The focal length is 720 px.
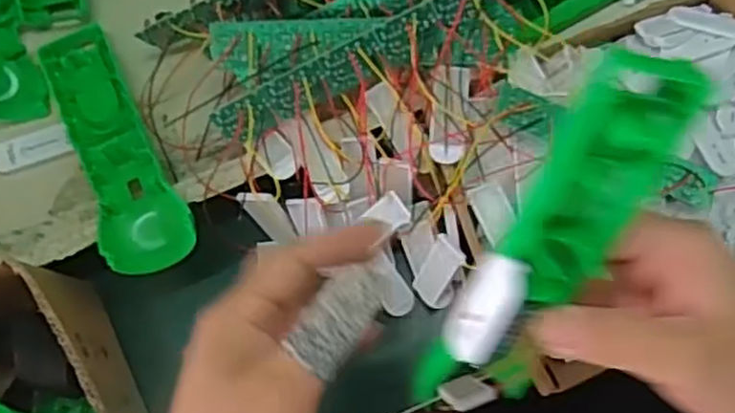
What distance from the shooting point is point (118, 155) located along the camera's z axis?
0.445 metres

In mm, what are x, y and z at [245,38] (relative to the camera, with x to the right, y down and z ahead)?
(-66, -93, 435)

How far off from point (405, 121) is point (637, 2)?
15.8 centimetres

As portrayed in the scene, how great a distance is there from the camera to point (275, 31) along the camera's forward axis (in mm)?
431

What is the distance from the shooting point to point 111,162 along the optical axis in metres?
0.447

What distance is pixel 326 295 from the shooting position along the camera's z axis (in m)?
0.277

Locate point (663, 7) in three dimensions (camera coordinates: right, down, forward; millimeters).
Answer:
(178, -117, 428)

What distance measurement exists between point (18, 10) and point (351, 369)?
299mm

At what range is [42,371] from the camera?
0.394 metres

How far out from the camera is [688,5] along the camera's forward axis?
43.0 cm

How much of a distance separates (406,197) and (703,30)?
0.664ft

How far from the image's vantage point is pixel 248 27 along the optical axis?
433 millimetres

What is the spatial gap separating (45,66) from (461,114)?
25.2 centimetres

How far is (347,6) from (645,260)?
0.784 ft

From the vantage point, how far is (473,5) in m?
0.397

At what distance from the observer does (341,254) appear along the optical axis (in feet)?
1.007

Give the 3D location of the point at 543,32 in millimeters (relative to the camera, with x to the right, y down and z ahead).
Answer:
(101, -97, 414)

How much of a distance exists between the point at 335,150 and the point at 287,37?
0.222ft
